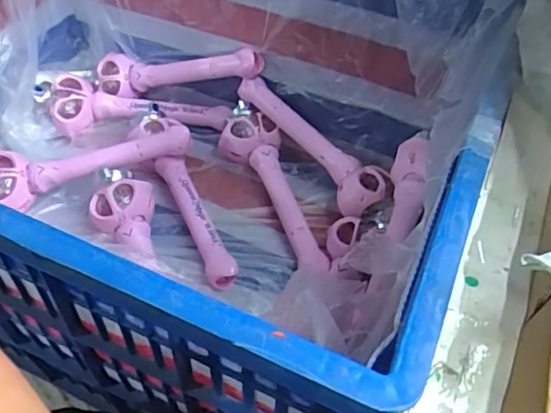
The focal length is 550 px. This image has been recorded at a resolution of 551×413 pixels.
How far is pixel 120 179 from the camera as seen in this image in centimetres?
83.7

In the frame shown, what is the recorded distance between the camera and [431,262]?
37.7 centimetres

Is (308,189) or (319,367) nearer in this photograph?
(319,367)

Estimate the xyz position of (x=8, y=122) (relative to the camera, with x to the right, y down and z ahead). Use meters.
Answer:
(-0.465, -0.146, 0.954)

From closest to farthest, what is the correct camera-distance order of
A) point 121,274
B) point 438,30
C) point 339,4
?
point 121,274
point 438,30
point 339,4

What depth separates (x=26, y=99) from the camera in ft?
3.18

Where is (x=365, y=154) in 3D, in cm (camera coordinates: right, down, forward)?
(15.7, -8.9, 94.9)

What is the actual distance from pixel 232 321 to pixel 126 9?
78.1cm

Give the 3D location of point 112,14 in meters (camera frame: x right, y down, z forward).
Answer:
(-0.290, -0.343, 0.976)

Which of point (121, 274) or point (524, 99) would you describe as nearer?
point (121, 274)

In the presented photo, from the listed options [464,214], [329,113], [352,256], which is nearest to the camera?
[464,214]

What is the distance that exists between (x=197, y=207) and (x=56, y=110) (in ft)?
1.10

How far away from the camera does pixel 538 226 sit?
0.43 m

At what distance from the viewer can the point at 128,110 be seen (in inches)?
38.58

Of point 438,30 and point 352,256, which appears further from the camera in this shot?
point 438,30

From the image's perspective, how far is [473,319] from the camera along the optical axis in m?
0.37

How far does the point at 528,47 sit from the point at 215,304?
1.176 ft

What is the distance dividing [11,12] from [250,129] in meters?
0.43

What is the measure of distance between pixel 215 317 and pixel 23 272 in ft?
0.73

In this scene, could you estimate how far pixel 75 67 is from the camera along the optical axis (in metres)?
1.08

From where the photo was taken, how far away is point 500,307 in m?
0.38

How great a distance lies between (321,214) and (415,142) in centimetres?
19.3

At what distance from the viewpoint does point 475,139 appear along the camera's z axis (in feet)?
1.48
